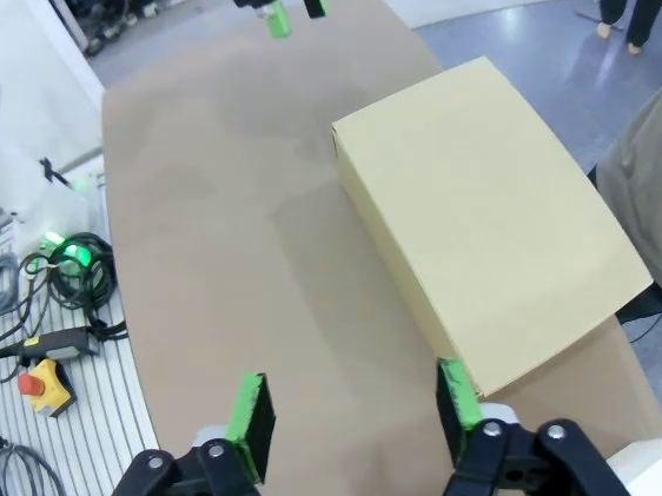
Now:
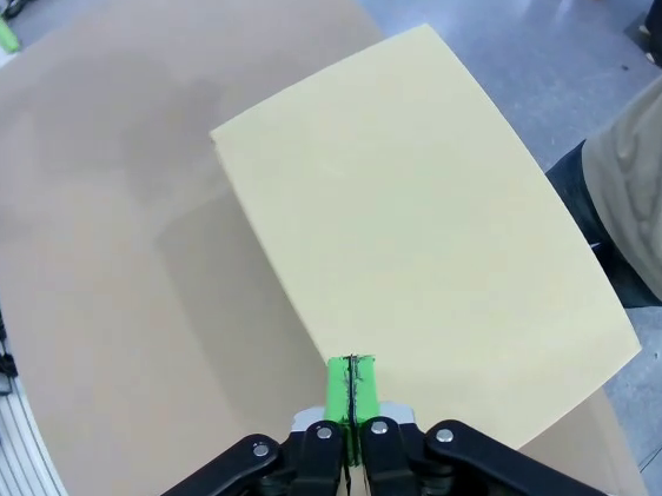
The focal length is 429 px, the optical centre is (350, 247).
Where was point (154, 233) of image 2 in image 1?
[273, 210]
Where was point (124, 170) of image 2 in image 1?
[245, 162]
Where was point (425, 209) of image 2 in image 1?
[503, 167]
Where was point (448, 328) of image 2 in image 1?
[522, 243]
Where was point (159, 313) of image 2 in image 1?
[274, 272]
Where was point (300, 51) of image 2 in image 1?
[396, 79]
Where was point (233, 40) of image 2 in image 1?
[339, 69]
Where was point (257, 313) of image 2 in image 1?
[362, 270]
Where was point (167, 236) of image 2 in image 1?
[285, 212]
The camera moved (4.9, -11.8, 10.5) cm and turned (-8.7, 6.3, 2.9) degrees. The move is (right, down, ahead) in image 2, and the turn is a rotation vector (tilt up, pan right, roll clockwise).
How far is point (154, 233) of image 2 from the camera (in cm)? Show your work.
Match in image 1: (273, 210)
Lens distortion: too large to triangulate
Estimated depth ~ 46.4 cm
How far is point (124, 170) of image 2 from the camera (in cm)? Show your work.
Match in image 1: (245, 162)
Lens distortion: too large to triangulate
Estimated depth ~ 49.6 cm
